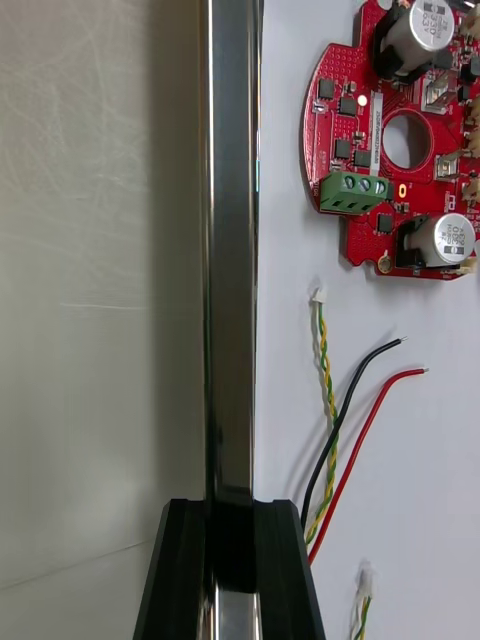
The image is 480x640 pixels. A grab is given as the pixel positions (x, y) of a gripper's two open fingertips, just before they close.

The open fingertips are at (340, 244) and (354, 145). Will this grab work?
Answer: Yes

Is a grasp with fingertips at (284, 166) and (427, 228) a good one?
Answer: No

